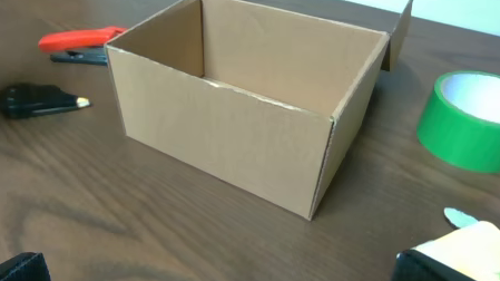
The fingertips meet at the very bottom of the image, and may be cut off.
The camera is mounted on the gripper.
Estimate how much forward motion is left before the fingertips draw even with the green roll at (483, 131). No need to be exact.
I'd say 20 centimeters.

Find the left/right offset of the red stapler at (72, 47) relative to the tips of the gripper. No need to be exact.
18 centimeters to the left.

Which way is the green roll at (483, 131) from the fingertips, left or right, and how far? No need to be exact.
For the green roll at (483, 131): 21 centimeters to the right.

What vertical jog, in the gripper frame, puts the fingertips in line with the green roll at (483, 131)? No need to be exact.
The TCP, moving up or down in the end effector's frame to center on the green roll at (483, 131), needs to go 4 centimeters down.

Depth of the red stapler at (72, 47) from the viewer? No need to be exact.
Depth: 44 centimeters.

